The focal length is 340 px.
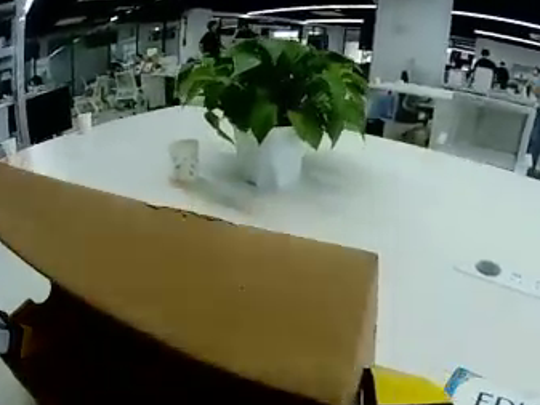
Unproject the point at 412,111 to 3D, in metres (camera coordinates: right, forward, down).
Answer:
(1.809, 4.017, -1.216)

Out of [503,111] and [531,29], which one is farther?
[531,29]

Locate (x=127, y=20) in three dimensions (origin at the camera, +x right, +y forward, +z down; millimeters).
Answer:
(-2844, 5224, -3258)

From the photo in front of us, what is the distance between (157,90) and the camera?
5.09 meters

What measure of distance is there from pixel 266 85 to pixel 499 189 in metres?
0.59

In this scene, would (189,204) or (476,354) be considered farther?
(189,204)

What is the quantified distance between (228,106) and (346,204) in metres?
0.29

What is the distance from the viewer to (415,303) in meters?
0.36

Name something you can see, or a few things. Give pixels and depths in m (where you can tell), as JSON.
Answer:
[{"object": "potted plant", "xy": [270, 103], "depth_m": 0.553}, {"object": "lid", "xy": [181, 279]}, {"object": "paper cup", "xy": [185, 162], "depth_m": 0.719}]

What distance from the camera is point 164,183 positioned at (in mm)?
735

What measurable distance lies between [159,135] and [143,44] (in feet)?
18.12

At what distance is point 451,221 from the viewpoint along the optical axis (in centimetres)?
54.0

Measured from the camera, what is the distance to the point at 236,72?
496 mm

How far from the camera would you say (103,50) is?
5185 millimetres

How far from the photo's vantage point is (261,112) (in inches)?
21.05

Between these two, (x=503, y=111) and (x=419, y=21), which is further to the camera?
(x=419, y=21)

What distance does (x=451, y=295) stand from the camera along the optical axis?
1.204 feet

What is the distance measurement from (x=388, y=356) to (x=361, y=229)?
10.28 inches
